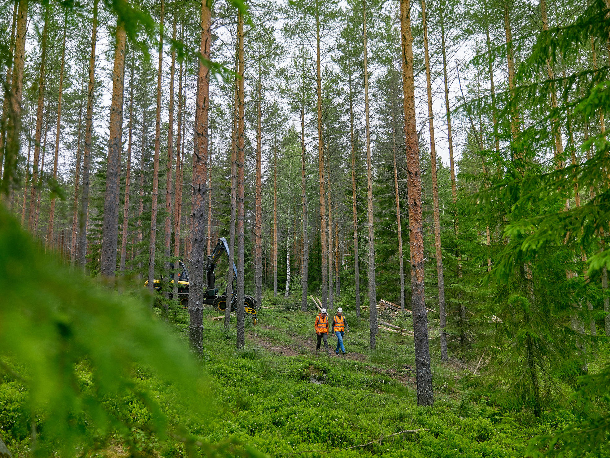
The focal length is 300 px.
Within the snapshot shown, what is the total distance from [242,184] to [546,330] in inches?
388

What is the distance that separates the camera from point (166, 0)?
14.3 m

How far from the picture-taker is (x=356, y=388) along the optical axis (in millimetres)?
7895

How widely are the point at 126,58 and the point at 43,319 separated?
22133 mm

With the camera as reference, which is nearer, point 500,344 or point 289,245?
point 500,344

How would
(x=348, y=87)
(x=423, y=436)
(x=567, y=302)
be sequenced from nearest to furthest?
(x=423, y=436), (x=567, y=302), (x=348, y=87)

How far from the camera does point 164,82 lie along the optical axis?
17.8 m

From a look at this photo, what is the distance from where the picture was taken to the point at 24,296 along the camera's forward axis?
0.64 meters

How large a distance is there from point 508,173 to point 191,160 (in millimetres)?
26751

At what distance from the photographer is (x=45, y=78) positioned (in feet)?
40.9

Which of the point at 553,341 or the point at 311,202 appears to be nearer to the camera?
the point at 553,341

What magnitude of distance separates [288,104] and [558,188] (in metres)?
17.3

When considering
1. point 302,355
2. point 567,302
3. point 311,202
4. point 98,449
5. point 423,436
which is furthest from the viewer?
point 311,202

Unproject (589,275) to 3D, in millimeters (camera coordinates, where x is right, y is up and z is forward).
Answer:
(2080, -339, 2184)

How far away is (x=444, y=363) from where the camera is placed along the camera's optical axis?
37.5 feet

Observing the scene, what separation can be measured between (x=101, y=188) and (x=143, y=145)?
4650mm

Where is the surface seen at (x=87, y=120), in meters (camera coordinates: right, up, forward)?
(-10.11, 5.04, 13.88)

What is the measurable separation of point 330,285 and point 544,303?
15.2m

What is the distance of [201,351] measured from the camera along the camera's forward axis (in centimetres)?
729

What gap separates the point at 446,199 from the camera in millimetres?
22969

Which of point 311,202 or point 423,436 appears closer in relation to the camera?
point 423,436

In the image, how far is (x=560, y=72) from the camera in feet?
44.8

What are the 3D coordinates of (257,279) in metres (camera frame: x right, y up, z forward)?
(-3.14, -3.35, 19.86)
